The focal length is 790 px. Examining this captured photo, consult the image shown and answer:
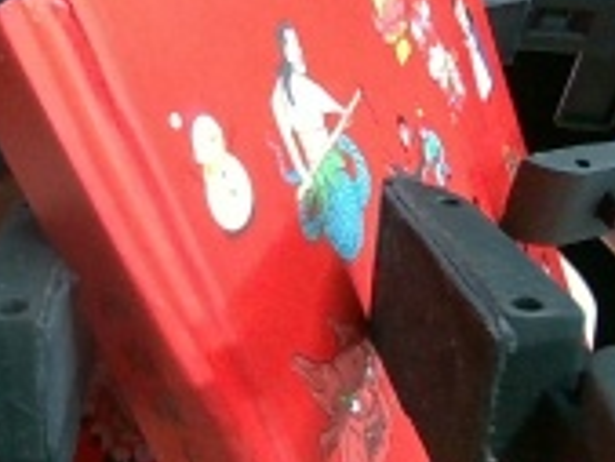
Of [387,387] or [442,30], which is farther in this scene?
[442,30]

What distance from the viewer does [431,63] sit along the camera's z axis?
18.8 centimetres

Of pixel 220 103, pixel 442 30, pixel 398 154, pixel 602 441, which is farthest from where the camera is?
pixel 442 30

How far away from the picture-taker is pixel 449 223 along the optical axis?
92 mm

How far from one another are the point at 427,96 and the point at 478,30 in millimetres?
54

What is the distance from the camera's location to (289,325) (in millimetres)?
96

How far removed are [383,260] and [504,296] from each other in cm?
2.5

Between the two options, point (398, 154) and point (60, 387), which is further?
point (398, 154)

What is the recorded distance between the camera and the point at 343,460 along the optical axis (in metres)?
0.101

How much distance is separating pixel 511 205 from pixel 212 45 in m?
0.114

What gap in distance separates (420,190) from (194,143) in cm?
2.9

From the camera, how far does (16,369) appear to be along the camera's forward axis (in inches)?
2.73

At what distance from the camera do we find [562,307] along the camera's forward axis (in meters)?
0.077

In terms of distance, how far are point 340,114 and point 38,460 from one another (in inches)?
3.06

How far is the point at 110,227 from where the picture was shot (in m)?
0.078

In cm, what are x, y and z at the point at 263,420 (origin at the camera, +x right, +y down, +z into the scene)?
(-0.5, 2.1, 8.8)

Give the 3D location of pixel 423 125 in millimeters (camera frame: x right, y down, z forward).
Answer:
(24, -23, 175)

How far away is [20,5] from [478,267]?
5.3 cm

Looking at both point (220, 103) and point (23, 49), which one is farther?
point (220, 103)

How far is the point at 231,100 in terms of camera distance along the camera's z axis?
0.313ft

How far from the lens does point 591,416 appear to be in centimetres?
7.1

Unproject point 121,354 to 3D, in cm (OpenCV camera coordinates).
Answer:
(-2.1, 1.4, 8.6)

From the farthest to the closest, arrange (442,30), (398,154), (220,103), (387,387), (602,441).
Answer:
(442,30) → (398,154) → (387,387) → (220,103) → (602,441)
